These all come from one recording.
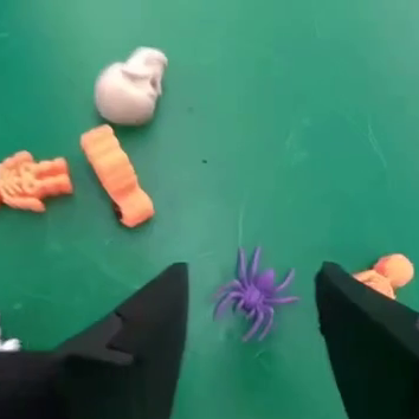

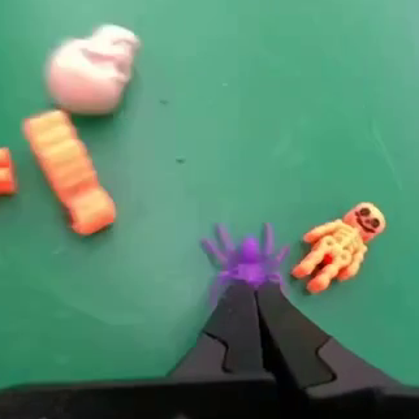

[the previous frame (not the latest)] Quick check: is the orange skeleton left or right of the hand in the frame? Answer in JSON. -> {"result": "left"}
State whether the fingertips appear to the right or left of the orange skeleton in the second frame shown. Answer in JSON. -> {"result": "left"}
